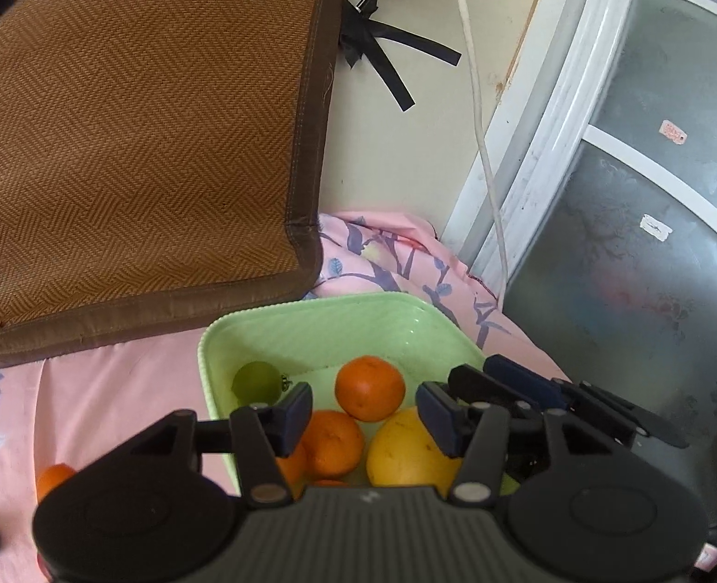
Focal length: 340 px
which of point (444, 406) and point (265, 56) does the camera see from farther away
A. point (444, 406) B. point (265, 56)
B
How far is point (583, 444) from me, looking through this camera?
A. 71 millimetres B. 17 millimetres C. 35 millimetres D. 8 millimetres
A
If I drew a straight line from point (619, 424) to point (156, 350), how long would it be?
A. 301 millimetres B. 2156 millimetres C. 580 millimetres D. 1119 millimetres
A
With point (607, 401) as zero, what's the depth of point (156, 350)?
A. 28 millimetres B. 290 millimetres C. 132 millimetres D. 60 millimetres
D
